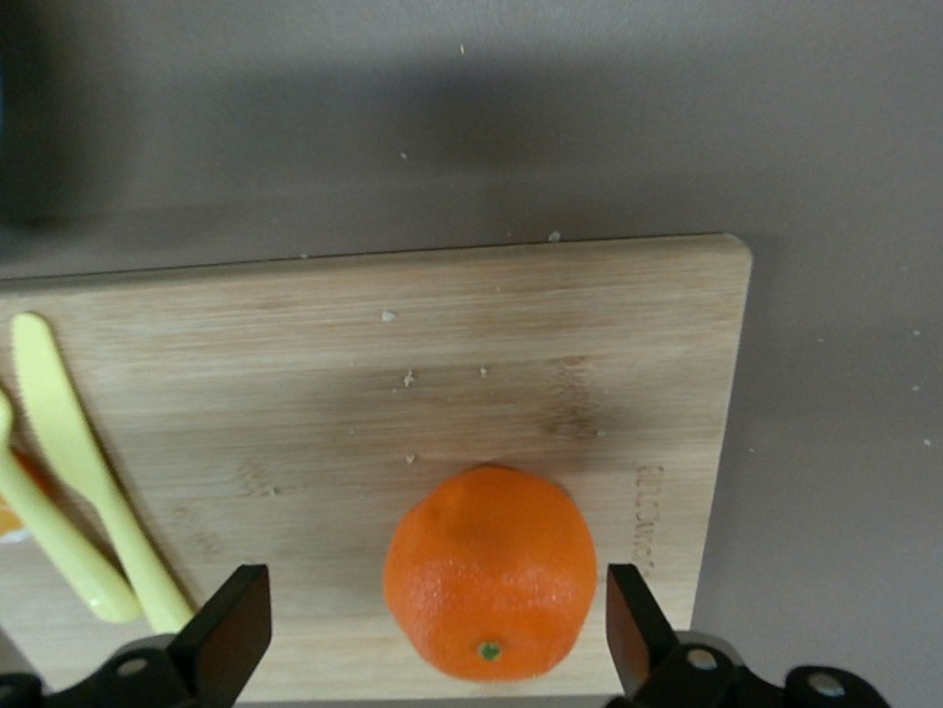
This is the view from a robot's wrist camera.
> my fingertips and the wooden cutting board seen at 442,384, less than 3 centimeters apart? Answer yes or no.
no
